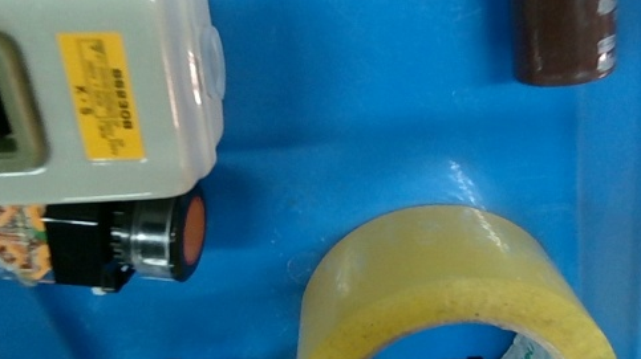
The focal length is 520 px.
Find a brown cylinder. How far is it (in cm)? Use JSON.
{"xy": [564, 0], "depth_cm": 14.0}
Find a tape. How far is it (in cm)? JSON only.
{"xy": [385, 309], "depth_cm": 15.7}
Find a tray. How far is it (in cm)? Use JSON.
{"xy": [365, 31], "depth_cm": 16.4}
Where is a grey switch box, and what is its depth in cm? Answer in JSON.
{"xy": [61, 82], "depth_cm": 11.9}
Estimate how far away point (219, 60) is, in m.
0.158
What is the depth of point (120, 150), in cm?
12.7
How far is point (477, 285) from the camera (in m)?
0.156
